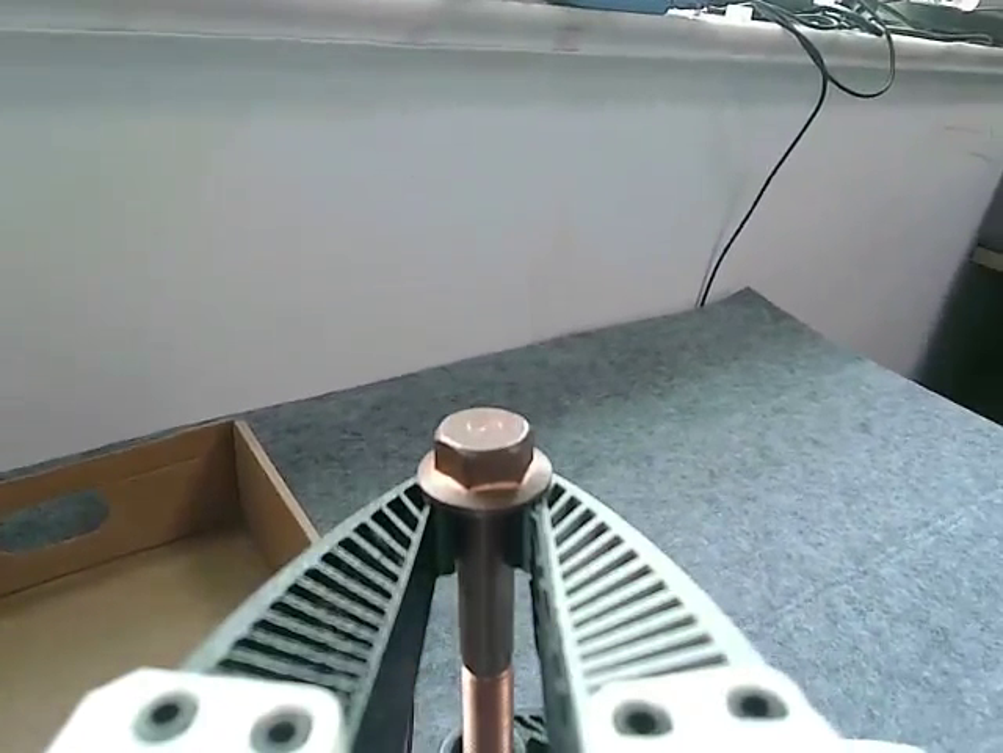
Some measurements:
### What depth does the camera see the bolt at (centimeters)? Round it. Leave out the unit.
11

